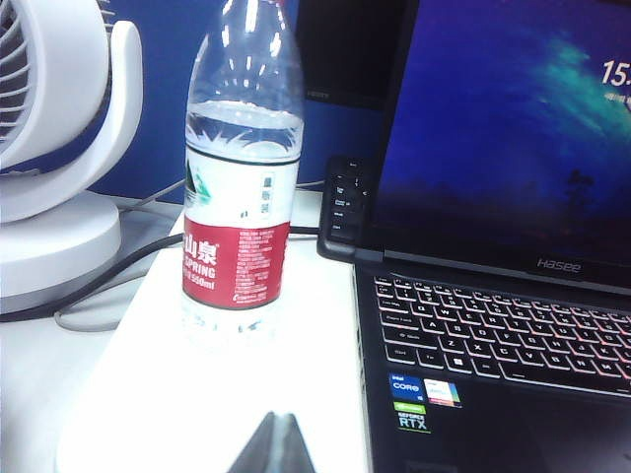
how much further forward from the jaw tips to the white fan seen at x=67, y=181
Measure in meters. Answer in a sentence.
Along the gripper's pointing direction, the white fan seen at x=67, y=181 lies ahead of the fingertips by 0.313 m.

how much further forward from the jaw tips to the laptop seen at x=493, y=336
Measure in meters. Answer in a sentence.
Along the gripper's pointing direction, the laptop seen at x=493, y=336 lies ahead of the fingertips by 0.181 m.

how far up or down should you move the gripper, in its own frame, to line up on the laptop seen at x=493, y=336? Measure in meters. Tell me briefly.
Move the gripper 0.136 m down.

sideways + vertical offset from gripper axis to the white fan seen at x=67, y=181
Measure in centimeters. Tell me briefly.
You'd move 22.5 cm to the left and 7.3 cm down.

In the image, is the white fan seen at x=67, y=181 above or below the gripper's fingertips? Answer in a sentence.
In the image, the white fan seen at x=67, y=181 is above the gripper's fingertips.

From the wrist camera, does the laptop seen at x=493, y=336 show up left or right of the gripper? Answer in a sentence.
Measured against the claw, the laptop seen at x=493, y=336 lies right.

